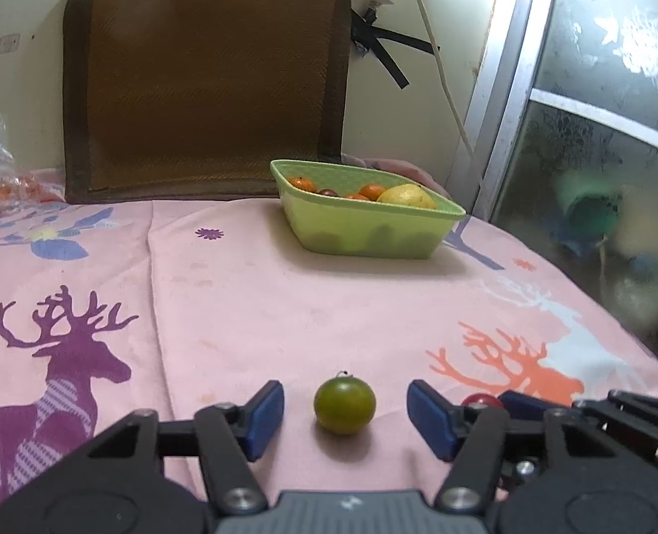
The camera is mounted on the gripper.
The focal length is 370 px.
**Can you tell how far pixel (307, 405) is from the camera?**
Estimated at 16.5 centimetres.

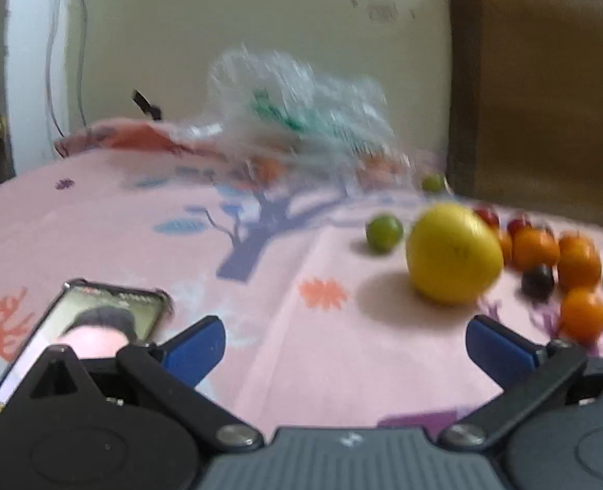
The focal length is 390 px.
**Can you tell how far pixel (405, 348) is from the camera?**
Estimated at 19.5 centimetres.

